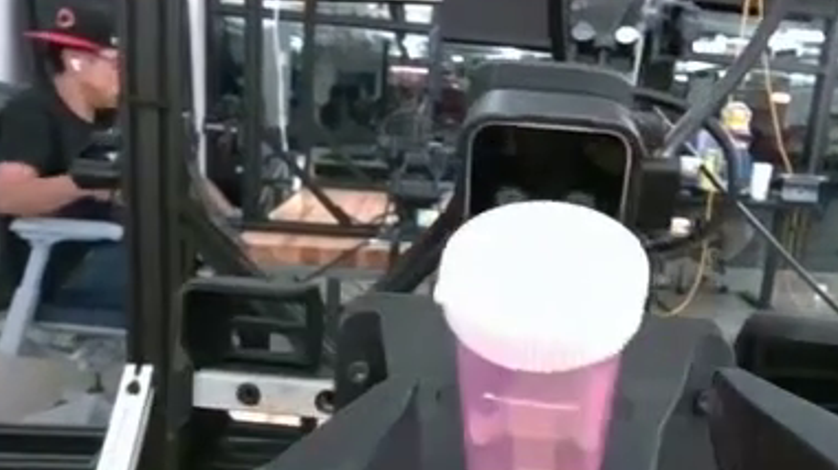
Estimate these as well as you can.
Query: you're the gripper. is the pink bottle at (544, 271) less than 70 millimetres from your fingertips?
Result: yes
